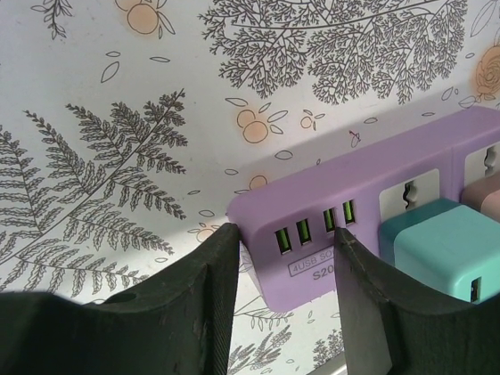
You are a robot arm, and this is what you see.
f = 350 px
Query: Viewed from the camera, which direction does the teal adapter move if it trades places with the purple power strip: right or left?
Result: Left.
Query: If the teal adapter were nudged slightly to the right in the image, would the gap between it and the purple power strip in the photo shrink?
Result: No.
